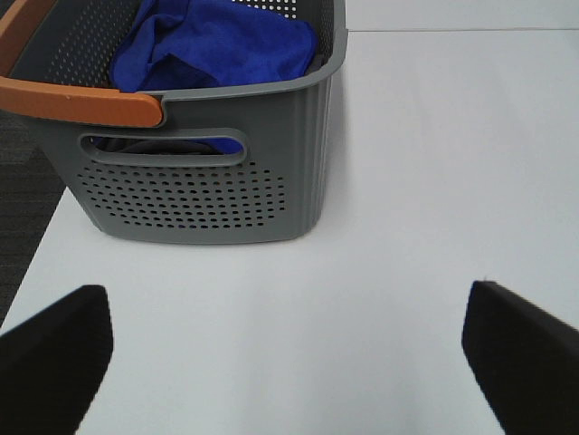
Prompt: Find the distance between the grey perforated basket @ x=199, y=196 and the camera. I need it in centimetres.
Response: 36.9 cm

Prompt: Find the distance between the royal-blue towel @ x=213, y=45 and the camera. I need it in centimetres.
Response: 52.5 cm

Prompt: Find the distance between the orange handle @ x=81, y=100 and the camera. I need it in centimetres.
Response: 28.4 cm

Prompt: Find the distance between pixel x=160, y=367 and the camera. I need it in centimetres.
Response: 36.2 cm

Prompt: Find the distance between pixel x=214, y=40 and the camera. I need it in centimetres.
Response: 53.4 cm

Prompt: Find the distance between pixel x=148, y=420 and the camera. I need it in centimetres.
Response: 33.7 cm

